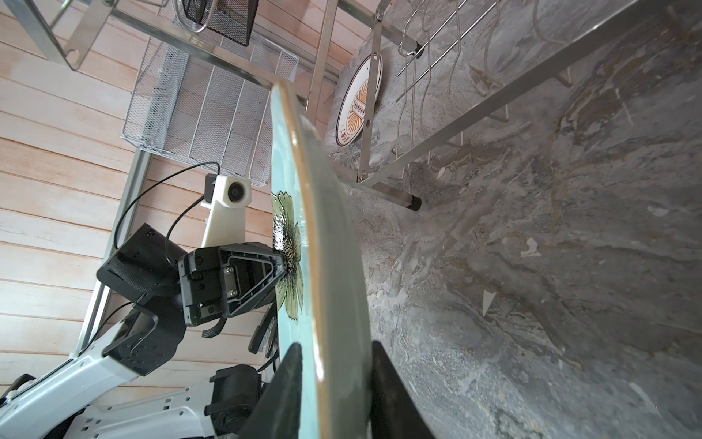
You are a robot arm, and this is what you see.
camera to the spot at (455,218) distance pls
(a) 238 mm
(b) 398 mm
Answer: a
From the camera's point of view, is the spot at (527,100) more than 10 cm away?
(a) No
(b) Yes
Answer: b
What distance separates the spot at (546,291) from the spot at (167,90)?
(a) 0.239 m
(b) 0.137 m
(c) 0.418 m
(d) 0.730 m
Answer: d
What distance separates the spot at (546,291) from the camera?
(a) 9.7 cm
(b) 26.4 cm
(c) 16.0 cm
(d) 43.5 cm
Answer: c
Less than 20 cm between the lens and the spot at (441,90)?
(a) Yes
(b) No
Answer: b
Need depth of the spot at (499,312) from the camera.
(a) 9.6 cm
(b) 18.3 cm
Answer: b
